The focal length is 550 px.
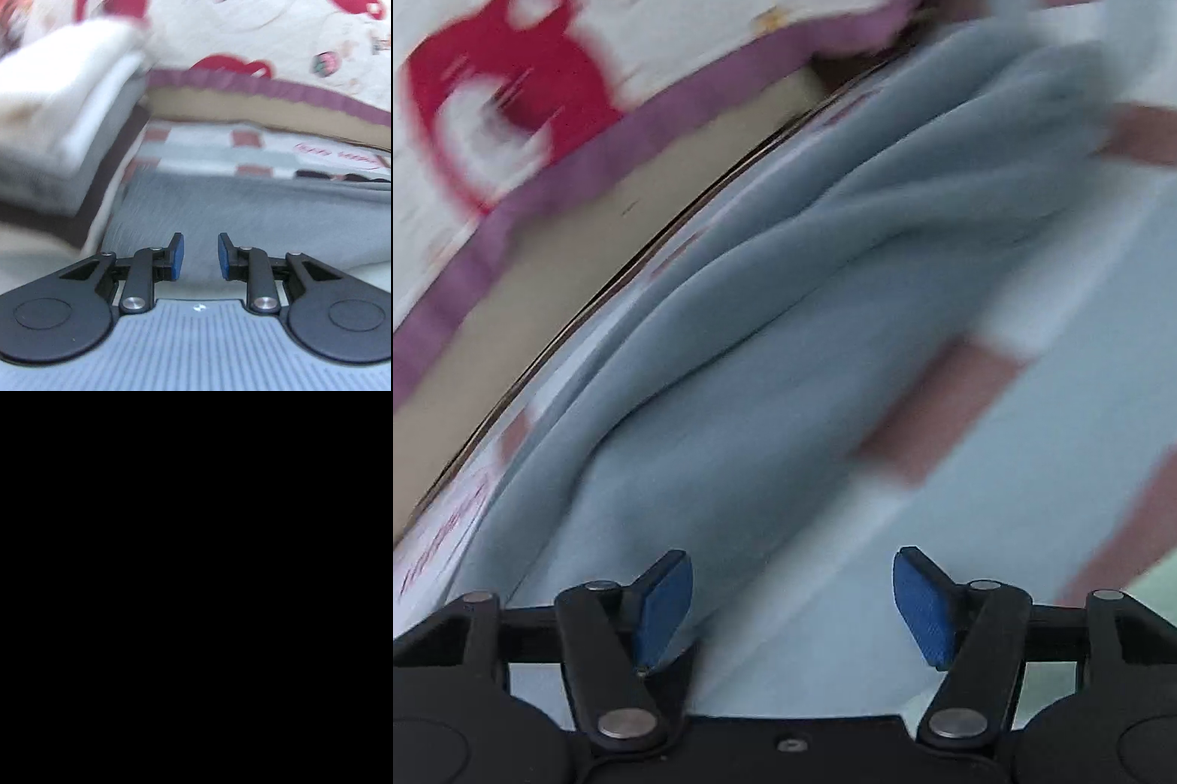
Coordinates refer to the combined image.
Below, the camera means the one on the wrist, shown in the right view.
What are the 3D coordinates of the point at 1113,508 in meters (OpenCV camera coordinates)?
(0.099, 0.033, 0.145)

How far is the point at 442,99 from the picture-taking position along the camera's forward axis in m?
0.338

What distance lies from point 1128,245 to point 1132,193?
0.040m

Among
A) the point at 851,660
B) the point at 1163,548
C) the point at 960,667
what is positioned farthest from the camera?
the point at 851,660

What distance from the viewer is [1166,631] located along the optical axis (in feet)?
0.221

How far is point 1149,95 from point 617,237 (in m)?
0.437

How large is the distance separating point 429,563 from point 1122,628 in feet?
1.578

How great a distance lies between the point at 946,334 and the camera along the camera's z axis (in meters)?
0.218

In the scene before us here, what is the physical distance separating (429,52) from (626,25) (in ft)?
0.559

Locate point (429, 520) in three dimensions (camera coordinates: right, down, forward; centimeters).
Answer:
(-32.8, 11.3, 43.1)

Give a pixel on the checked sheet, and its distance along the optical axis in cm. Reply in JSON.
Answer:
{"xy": [1138, 333], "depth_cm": 17.6}

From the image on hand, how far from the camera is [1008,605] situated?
0.084 metres

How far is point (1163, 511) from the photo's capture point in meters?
0.134

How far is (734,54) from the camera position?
45.2 cm

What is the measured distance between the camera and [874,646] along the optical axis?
0.161 metres

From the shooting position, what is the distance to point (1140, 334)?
175mm

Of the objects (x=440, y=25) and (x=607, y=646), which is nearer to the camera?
(x=607, y=646)

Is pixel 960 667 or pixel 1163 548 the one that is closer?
pixel 960 667
